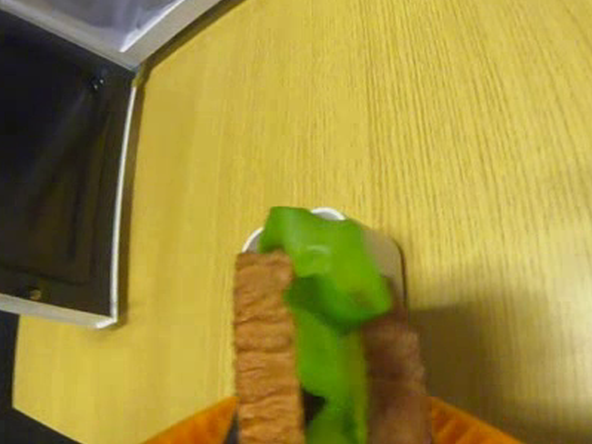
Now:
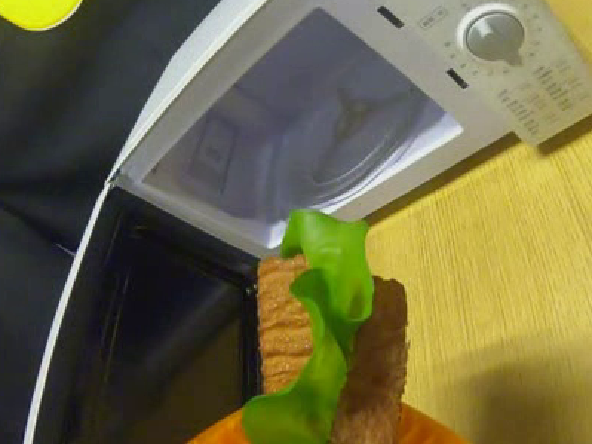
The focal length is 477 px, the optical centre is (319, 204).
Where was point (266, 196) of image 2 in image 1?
[127, 9]
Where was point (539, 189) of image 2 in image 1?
out of view
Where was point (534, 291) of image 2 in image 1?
[307, 59]
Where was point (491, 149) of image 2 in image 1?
out of view
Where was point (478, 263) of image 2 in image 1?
[272, 43]
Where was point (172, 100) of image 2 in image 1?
out of view
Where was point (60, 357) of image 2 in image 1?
out of view
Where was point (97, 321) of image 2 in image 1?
out of view
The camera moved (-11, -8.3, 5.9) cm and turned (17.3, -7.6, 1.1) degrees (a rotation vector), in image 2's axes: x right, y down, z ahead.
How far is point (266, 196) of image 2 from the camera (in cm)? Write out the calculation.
Same point in image 1: (127, 9)
Lens distortion: too large to triangulate
Depth by eye ≈ 53.8 cm
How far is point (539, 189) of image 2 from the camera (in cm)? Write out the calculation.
Same point in image 1: out of view, so can't triangulate
Depth by eye ≈ 33.8 cm
